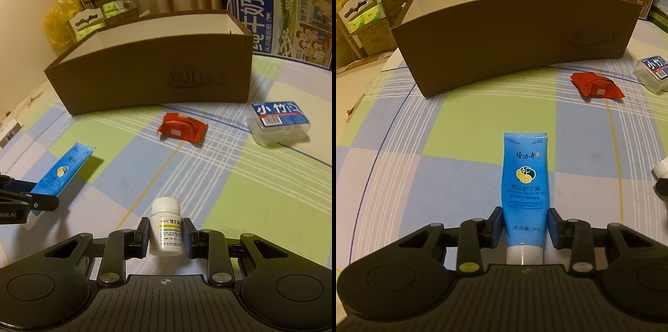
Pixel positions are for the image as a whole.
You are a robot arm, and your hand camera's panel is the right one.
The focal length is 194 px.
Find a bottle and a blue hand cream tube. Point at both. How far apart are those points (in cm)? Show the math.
Bottle: pixel (665, 171), depth ≈ 17.2 cm
Blue hand cream tube: pixel (524, 181), depth ≈ 16.5 cm
Gap across the image ≈ 15.4 cm
Depth gap = 17.2 − 16.5 = 0.7 cm
Straight-line distance = √(gap across the image² + depth gap²) = √(15.4² + 0.7²) = 15.4 cm
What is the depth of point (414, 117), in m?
0.22
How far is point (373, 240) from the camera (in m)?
0.15
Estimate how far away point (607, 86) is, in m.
0.23
